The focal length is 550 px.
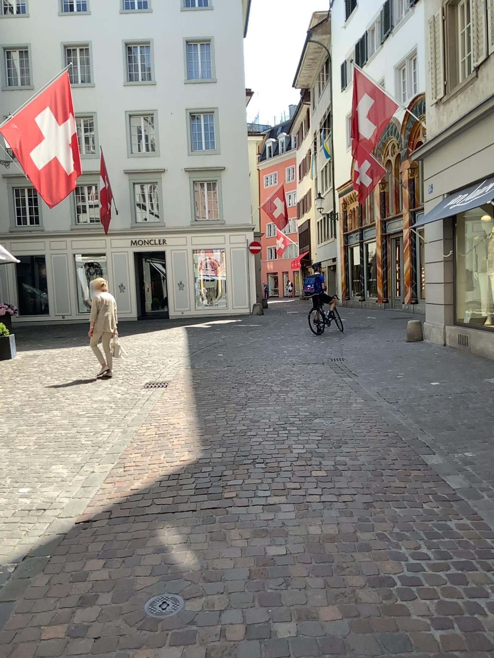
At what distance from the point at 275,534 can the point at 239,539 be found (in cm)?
21

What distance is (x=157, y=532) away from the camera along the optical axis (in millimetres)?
3270

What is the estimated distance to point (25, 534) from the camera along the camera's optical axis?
3.32m

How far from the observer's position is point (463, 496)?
3660 mm

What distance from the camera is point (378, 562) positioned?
282 cm

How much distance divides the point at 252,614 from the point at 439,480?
2.04 m

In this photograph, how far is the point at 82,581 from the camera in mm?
2791

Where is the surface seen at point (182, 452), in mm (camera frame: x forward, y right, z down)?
(4707, -561, 1077)

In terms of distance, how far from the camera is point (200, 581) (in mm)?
2709

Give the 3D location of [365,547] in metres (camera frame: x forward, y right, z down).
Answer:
(2.98, 0.64, 1.20)

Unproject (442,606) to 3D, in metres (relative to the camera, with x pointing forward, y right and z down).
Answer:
(2.45, 0.87, 1.25)

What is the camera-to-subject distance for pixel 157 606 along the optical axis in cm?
252

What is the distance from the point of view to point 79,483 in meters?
4.11

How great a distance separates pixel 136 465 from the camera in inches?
175
